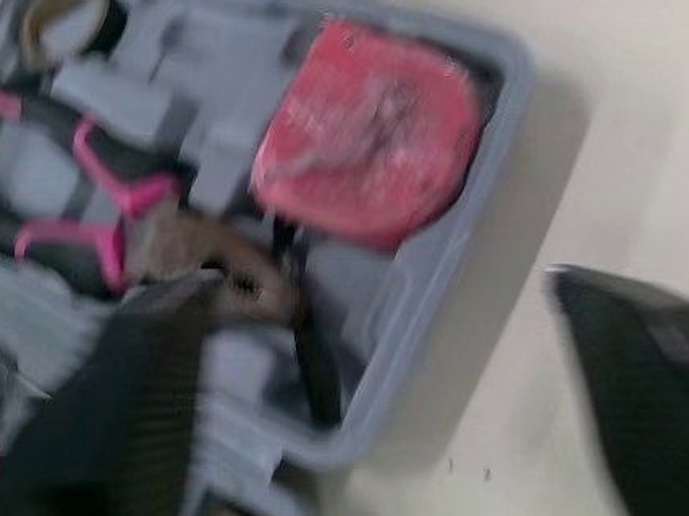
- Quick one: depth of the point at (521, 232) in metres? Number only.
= 0.159
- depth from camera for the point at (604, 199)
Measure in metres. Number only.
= 0.157
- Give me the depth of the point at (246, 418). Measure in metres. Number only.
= 0.164
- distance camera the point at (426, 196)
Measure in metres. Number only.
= 0.158
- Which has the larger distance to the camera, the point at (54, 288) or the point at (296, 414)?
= point at (54, 288)
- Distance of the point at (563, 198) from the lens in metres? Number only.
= 0.159
